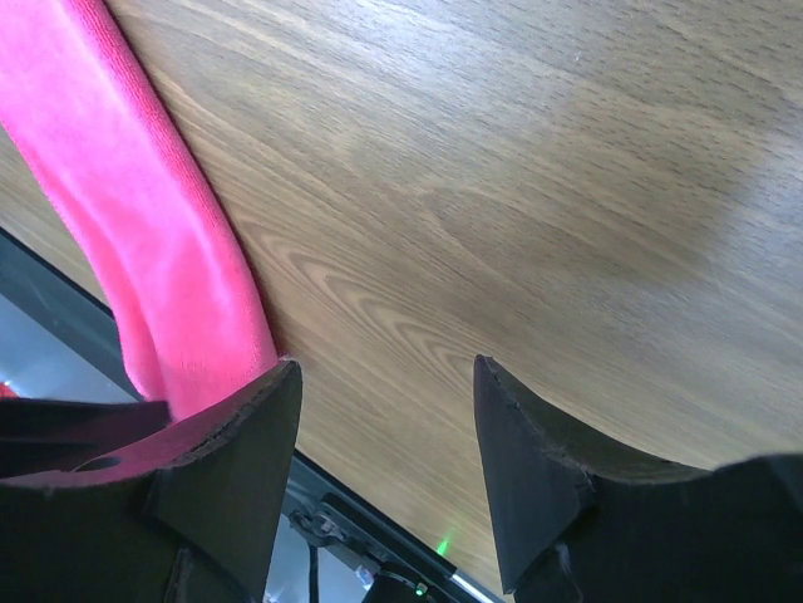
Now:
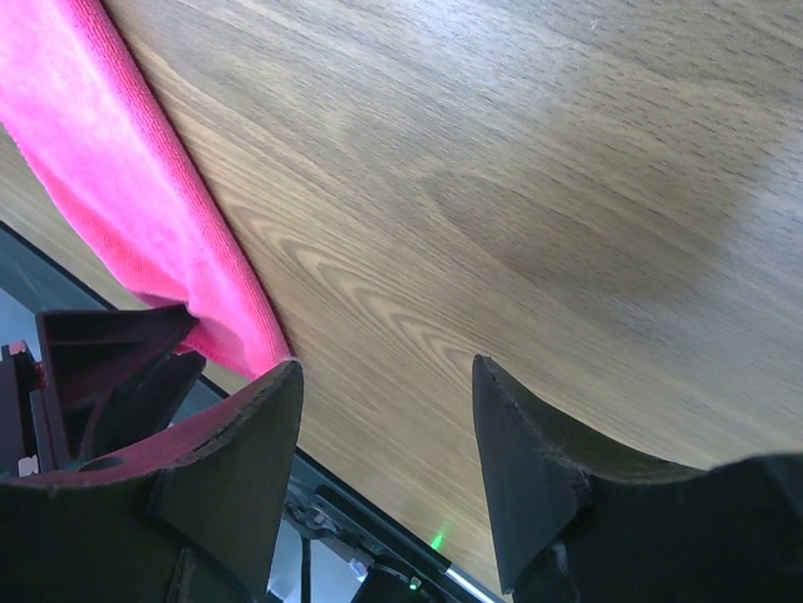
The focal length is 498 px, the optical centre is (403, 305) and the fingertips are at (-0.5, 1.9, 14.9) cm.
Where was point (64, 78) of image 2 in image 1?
[87, 104]
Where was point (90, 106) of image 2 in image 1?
[111, 130]
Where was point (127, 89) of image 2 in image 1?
[147, 114]
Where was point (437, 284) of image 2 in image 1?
[439, 294]
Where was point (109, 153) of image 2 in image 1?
[128, 175]
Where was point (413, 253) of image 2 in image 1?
[416, 264]
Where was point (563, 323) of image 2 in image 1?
[559, 329]
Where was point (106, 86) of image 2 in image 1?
[127, 111]
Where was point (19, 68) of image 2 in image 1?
[45, 95]
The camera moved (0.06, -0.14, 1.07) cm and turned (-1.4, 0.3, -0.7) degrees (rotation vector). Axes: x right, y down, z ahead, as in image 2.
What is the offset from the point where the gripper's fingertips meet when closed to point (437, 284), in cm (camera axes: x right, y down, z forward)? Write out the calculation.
Same point in image 1: (439, 294)
Lens distortion: small
With the camera's turn undone = (439, 294) rotated by (1.4, -0.3, 0.7) degrees = (437, 282)
Disparity in y = 282 - 284 = -2 px, too small to triangulate
Depth by eye ≈ 18.9 cm
Right of the camera = (x - centre x) × depth / focal length = (437 - 403) × 18.9 / 498 = 1.3 cm
Down from the camera = (y - centre y) × depth / focal length = (284 - 305) × 18.9 / 498 = -0.8 cm
From the fingertips = (right, down, depth) - fingertips = (1.3, -0.8, 18.9) - (-0.5, 1.9, 14.9) = (1.8, -2.7, 4.0) cm
Is that point where the fingertips would close? no
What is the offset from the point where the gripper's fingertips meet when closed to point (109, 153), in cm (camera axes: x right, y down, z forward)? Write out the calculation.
Same point in image 1: (128, 175)
Lens distortion: small, but there's too little parallax to triangulate reliably
Depth by eye ≈ 23.6 cm
Right of the camera ≈ -14.1 cm
Down from the camera ≈ -7.3 cm
From the fingertips = (right, down, depth) - fingertips = (-14.1, -7.3, 23.6) - (-0.5, 1.9, 14.9) = (-13.6, -9.2, 8.7) cm
Is that point where the fingertips would close? no
